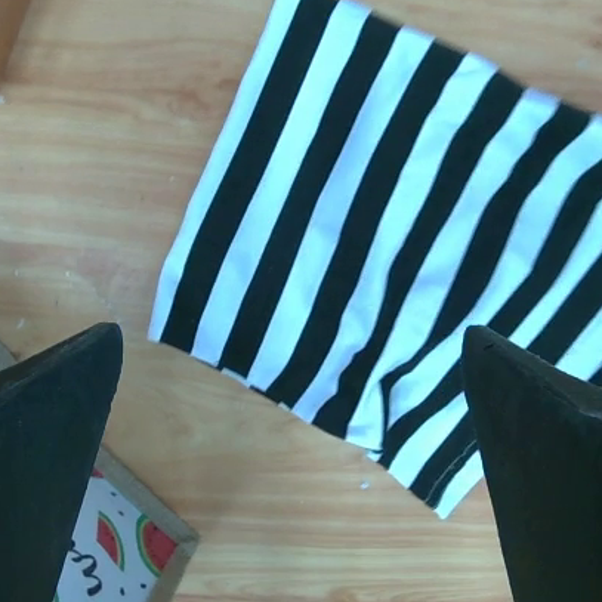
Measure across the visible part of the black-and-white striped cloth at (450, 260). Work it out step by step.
Actual size ≈ 21.3 cm
Edges: (364, 447), (530, 88)
Size in pixels = sqrt((530 - 364)^2 + (447 - 88)^2) = 396 px
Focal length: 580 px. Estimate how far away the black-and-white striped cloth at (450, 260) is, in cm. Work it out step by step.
Depth = focal length * actual size / size in pixels = 580 * 21.3 / 396 = 31.2 cm
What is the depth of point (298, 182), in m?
0.323
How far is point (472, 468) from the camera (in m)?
0.344
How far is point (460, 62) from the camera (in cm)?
31.5
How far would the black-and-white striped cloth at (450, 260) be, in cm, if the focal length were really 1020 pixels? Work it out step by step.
Depth = focal length * actual size / size in pixels = 1020 * 21.3 / 396 = 54.9 cm
